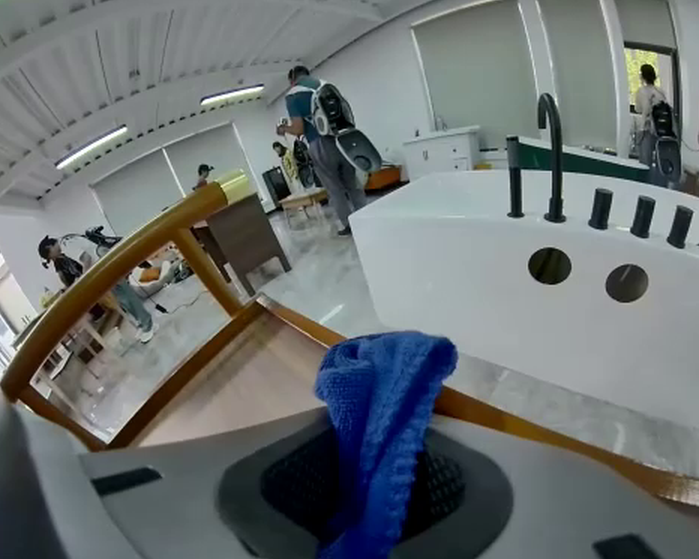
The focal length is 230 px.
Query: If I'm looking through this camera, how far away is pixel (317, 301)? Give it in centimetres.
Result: 153.8 centimetres
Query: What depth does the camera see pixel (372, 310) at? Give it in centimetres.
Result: 127.4 centimetres
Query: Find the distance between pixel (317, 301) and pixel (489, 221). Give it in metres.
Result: 1.212 metres
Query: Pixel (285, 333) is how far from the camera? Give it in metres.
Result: 0.198 metres
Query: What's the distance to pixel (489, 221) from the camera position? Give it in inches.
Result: 20.4 inches
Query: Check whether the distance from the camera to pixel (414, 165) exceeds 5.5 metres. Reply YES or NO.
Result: NO
